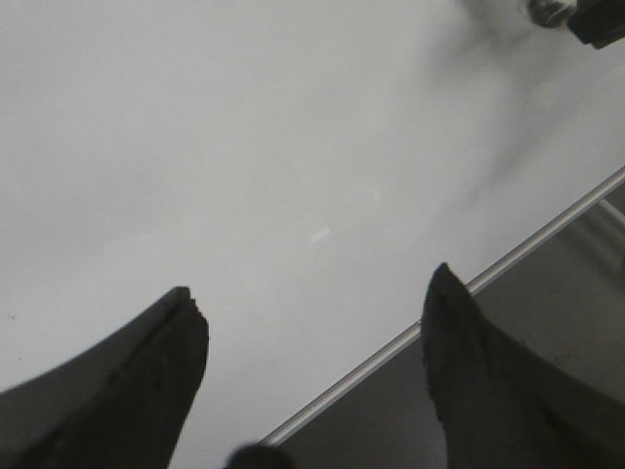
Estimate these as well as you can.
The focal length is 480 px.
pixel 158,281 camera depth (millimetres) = 315
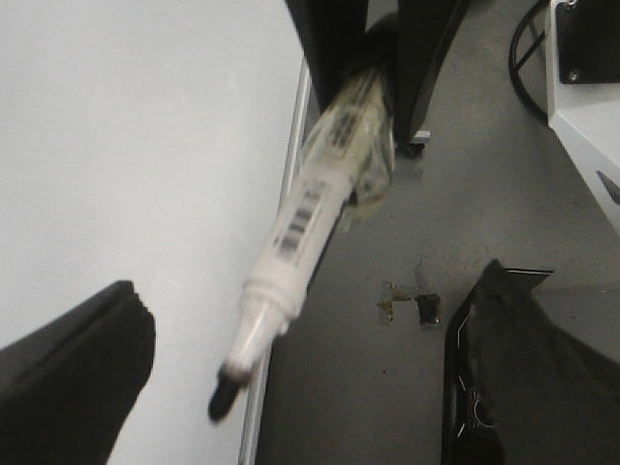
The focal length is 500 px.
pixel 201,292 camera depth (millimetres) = 416
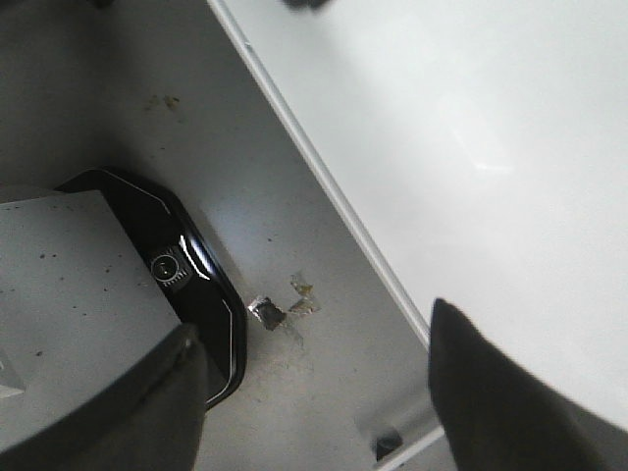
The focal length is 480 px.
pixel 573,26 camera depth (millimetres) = 235
